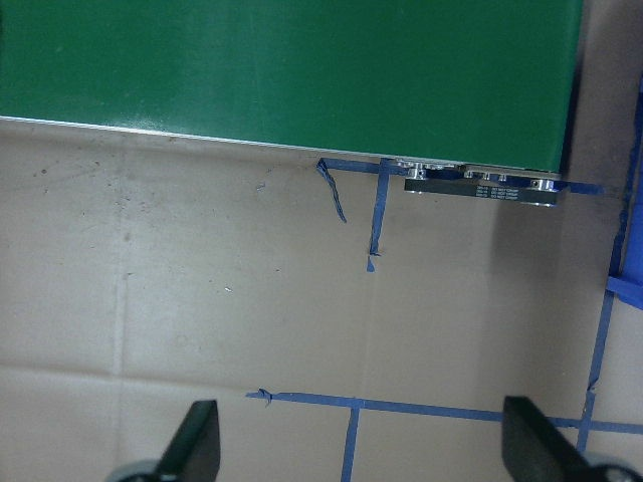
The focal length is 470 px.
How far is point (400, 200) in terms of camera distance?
457 millimetres

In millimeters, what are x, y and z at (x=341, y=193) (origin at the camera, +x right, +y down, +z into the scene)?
(17, -47, 456)

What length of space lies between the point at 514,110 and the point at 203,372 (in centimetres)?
38.0

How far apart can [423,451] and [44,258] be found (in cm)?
43.2

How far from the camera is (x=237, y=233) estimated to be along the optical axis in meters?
0.462

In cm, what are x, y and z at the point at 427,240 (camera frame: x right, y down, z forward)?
(10.2, -0.1, 46.1)

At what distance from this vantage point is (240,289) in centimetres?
46.8

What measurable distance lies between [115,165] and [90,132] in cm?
3.9

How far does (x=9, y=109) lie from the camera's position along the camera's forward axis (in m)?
0.380

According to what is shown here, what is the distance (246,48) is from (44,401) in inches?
16.05

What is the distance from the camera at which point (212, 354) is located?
1.561 feet

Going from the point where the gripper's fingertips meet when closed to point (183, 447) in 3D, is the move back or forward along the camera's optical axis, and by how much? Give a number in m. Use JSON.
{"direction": "back", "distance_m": 0.044}

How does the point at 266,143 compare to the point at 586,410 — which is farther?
the point at 586,410

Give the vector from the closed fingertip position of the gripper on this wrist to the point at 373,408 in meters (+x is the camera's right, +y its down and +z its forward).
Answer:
(0.039, 0.114, 0.321)

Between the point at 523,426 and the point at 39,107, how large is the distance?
0.414m

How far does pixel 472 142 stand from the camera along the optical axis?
38.2 centimetres

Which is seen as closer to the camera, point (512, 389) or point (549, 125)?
point (549, 125)

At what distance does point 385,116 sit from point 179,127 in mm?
168

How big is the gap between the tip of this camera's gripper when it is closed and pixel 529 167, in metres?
0.296

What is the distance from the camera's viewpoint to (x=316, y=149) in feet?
1.264

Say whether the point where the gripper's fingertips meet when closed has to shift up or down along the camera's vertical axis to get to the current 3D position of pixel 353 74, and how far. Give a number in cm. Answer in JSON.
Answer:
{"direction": "up", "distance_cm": 19.2}

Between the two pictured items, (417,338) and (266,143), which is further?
(417,338)

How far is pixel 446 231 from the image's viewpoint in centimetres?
46.0

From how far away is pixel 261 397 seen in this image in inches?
18.91

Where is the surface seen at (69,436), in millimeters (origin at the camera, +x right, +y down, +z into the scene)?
(-266, 205, 487)
